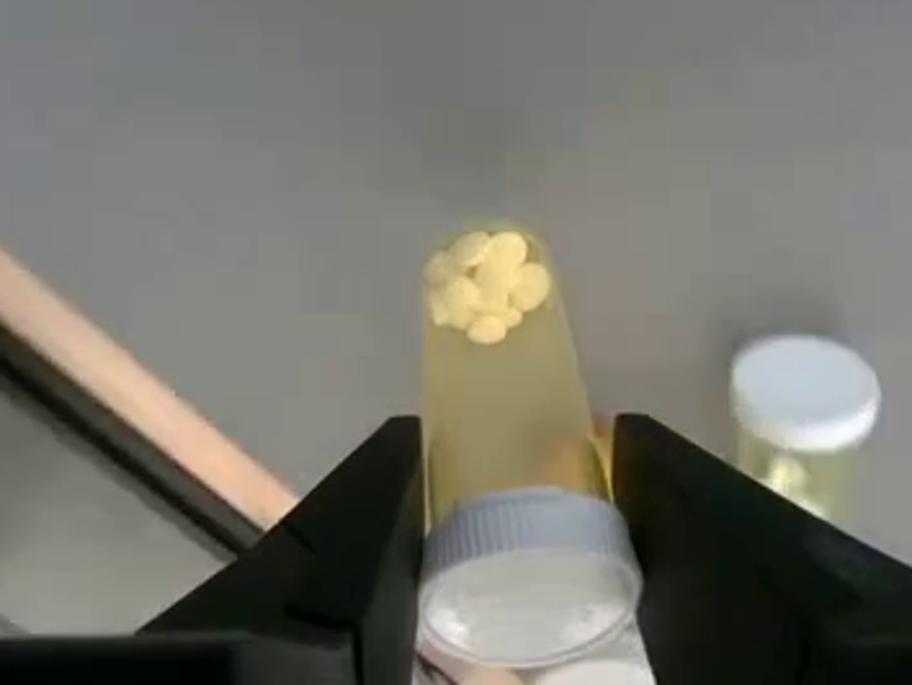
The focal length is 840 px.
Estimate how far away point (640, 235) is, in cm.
15.8
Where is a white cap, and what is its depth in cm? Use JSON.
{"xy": [805, 384], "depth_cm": 16.1}
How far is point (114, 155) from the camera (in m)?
0.159
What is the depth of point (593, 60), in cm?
13.9
